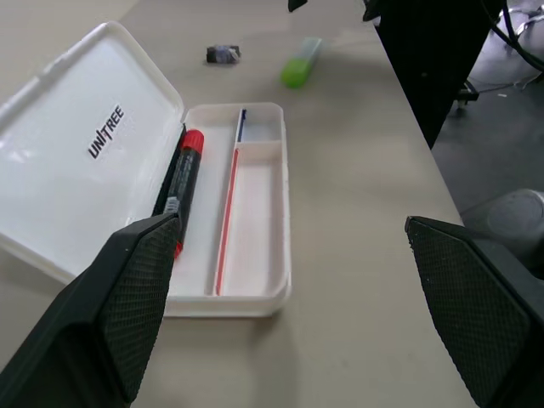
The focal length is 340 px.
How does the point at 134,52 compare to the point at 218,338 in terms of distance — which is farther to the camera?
the point at 134,52

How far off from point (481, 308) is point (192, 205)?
191 millimetres

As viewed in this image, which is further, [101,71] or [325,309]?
[101,71]

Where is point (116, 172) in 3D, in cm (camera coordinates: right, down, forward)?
(-9.3, -2.1, 20.2)

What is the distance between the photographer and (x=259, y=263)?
0.636 ft

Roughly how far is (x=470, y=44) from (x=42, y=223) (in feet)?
3.338

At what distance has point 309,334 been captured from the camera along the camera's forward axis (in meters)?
0.164

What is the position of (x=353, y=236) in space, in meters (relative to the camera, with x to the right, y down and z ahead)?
(0.051, 0.018, 0.206)

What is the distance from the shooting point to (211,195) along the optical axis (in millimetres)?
238

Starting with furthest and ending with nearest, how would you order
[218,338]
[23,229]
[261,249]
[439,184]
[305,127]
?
[305,127] > [439,184] > [261,249] > [218,338] > [23,229]

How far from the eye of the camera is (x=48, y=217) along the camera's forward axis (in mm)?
151

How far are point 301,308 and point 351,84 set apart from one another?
0.860 ft

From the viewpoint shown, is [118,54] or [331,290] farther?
[118,54]

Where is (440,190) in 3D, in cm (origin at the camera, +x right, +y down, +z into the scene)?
(11.9, -1.1, 23.3)

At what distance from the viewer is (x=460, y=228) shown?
0.085m

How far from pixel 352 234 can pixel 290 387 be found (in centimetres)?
9.7

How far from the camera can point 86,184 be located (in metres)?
0.178

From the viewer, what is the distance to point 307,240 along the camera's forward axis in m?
0.205

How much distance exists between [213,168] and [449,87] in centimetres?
98.1

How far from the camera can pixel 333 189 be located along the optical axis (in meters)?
0.237

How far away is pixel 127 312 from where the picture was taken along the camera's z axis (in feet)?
0.220

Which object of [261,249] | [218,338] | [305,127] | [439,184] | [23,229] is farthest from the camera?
[305,127]

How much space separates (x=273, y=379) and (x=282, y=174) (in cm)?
12.9
